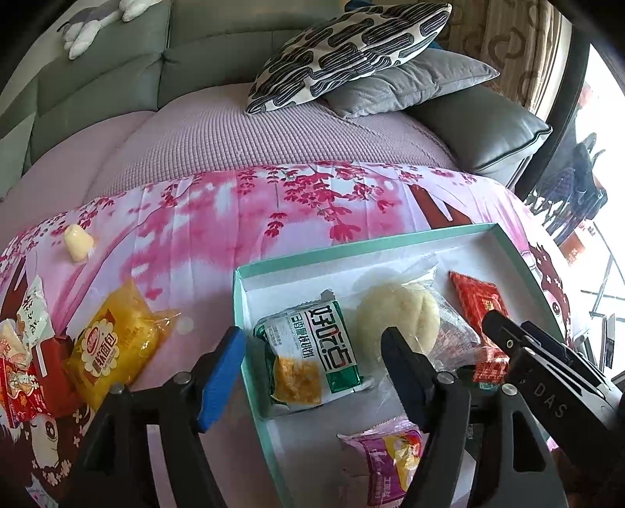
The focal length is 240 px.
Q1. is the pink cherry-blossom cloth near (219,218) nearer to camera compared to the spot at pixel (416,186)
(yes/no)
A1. Yes.

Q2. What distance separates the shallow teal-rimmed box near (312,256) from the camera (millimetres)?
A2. The camera is 173 millimetres from the shallow teal-rimmed box near (312,256).

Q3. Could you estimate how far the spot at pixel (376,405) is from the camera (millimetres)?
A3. Roughly 139 millimetres from the viewpoint.

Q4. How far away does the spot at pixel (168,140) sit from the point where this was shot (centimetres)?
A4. Roughly 31.8 centimetres.

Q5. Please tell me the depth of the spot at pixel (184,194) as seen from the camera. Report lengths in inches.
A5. That's 9.5 inches.

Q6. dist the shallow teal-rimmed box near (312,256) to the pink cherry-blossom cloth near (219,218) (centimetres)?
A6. I get 11.1 centimetres.

